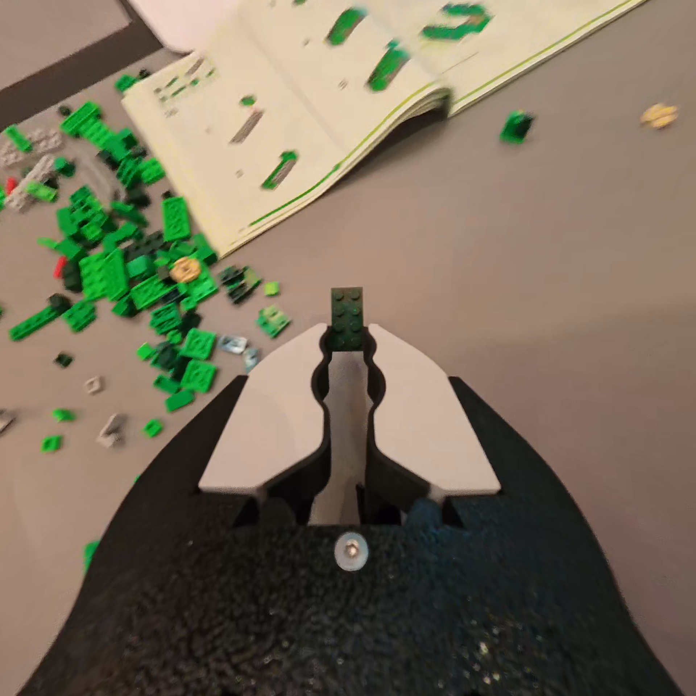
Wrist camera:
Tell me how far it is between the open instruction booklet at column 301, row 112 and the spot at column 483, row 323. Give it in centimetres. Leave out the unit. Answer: 19.2
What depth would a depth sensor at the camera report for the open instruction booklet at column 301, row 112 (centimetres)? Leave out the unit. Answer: 20.6
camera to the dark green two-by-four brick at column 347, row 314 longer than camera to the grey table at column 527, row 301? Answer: No.
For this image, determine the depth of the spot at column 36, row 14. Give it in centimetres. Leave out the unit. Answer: 26.9
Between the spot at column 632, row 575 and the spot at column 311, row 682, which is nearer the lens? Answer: spot at column 311, row 682
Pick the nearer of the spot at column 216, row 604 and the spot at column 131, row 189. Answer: spot at column 216, row 604
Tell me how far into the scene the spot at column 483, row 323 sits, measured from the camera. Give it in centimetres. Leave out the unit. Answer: 17.2
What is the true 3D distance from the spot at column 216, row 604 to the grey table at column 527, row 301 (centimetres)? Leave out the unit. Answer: 19.2
